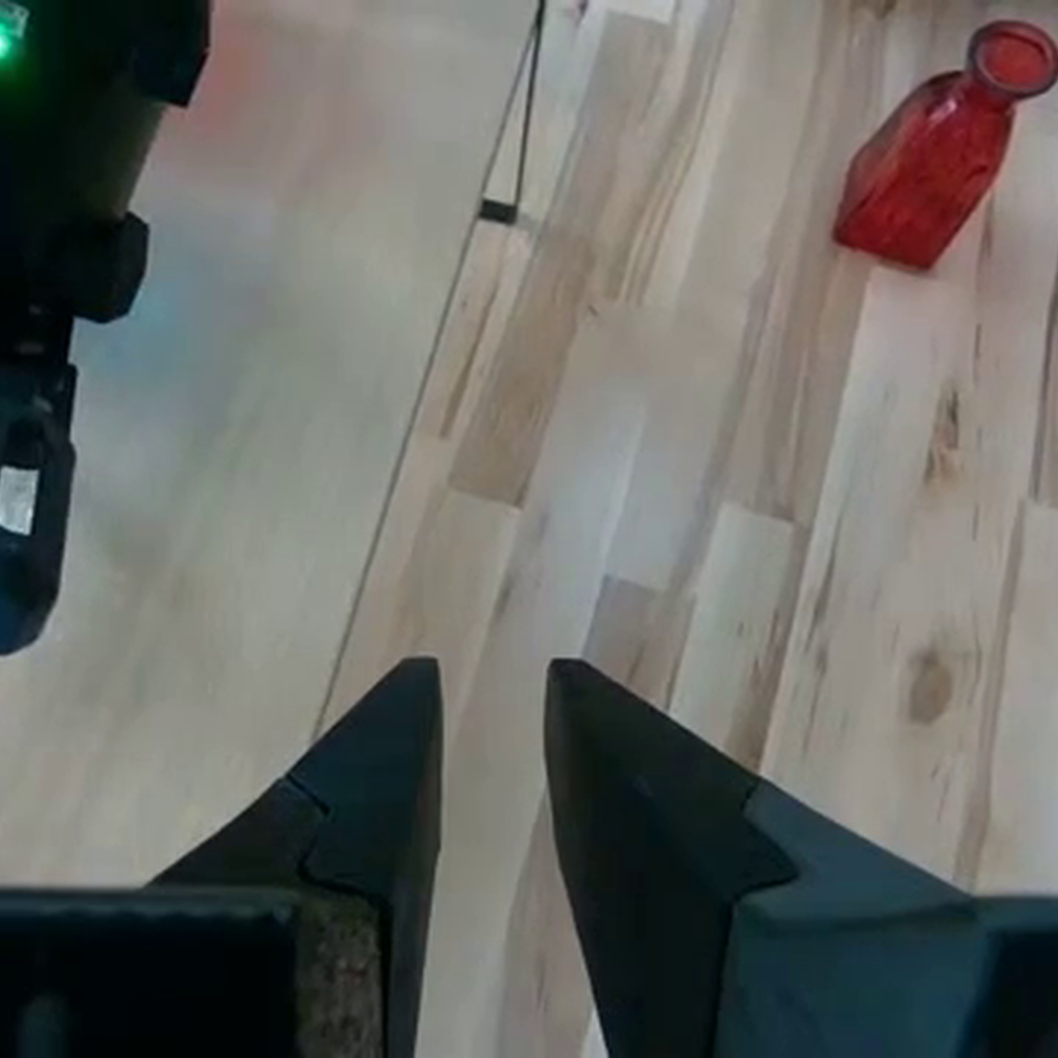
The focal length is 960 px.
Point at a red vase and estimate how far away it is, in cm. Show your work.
Location: (924, 166)
Endpoints: (900, 106), (994, 176)
Apparent size = √((994 − 900)² + (176 − 106)²) = 117 px
True size ≈ 5.3 cm
Distance from the camera = focal length × true size / apparent size = 960 × 5.3 / 117 = 43.5 cm
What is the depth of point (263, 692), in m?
0.288
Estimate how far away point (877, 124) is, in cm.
49.8
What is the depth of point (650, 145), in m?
0.499
